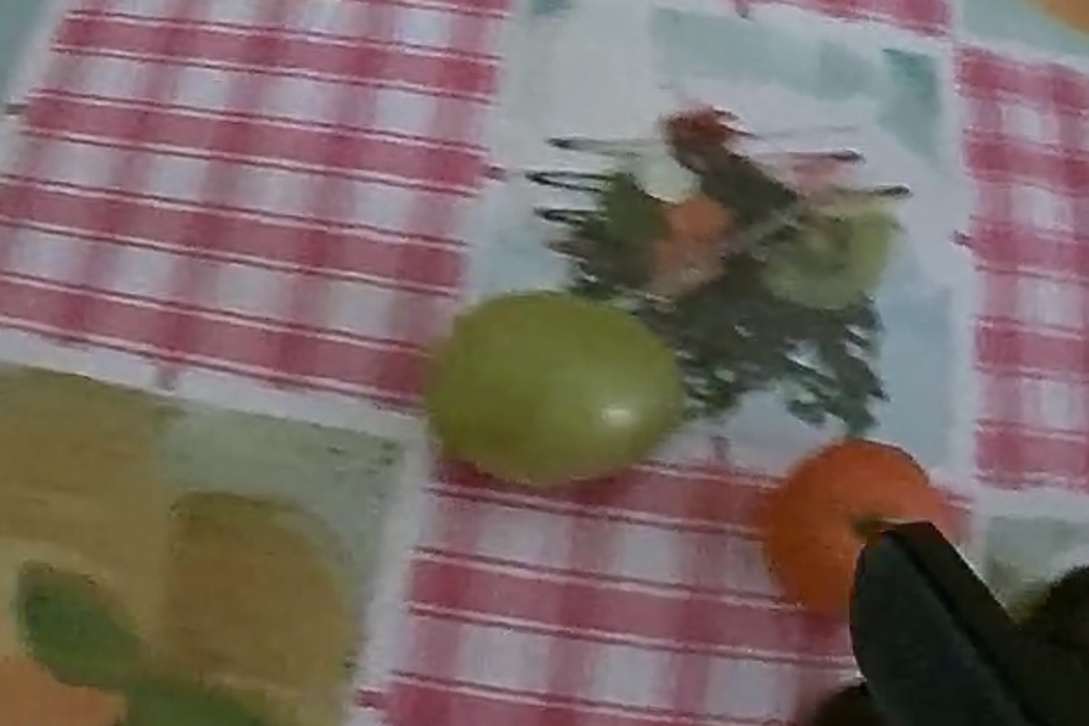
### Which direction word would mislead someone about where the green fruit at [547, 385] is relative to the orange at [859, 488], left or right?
right

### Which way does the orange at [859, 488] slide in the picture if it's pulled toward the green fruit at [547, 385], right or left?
left

